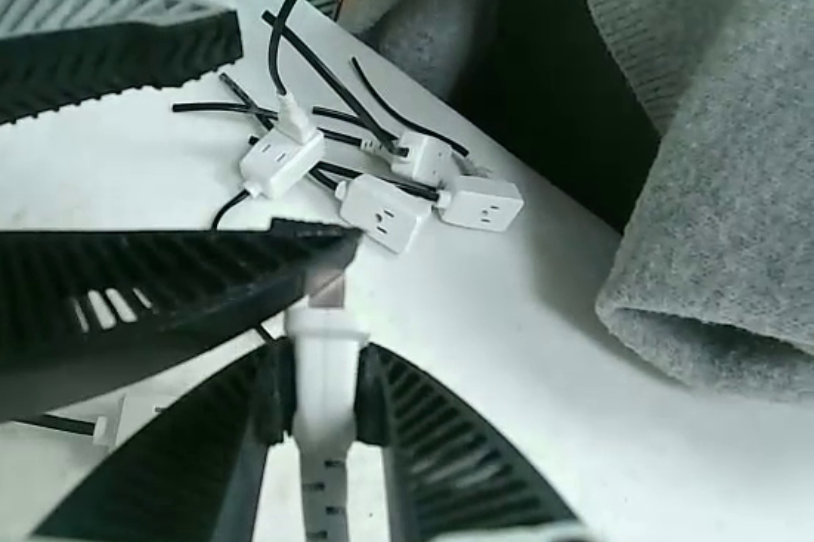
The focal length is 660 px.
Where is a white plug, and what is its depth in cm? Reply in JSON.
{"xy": [424, 164], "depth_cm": 40.9}
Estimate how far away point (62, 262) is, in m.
0.104
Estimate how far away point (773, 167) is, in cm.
31.0
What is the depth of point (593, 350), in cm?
40.2
